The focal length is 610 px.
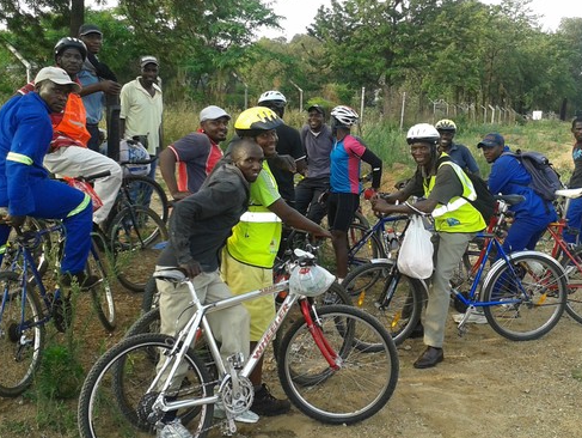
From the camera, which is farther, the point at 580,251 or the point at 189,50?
the point at 189,50

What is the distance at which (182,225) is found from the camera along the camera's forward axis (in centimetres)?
318

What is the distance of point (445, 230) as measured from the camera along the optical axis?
4628 mm

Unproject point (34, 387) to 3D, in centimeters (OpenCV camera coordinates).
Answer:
(-157, 102, 386)

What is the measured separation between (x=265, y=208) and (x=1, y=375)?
1.90 metres

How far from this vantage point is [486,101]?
37943 mm

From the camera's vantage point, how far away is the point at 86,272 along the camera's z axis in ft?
14.4

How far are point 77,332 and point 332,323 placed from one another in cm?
196

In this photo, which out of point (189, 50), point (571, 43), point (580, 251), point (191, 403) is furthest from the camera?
point (571, 43)

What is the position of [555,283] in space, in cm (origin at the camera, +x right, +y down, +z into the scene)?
(223, 54, 513)

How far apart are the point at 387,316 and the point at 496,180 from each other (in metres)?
1.69

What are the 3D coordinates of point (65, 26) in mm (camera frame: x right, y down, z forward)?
(-4400, -3744, 11934)

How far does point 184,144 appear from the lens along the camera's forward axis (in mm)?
5071

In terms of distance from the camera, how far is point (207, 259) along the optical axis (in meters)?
3.42

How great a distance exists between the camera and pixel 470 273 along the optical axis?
18.2 ft

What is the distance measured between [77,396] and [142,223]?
2.13 m

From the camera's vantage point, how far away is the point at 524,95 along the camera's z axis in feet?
147

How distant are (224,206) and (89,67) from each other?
3051 mm

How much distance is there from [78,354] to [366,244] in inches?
127

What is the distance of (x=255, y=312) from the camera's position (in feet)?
12.2

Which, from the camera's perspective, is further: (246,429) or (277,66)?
(277,66)

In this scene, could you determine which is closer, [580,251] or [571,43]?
[580,251]

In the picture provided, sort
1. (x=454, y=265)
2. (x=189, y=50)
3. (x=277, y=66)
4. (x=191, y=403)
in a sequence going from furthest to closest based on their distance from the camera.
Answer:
(x=277, y=66)
(x=189, y=50)
(x=454, y=265)
(x=191, y=403)
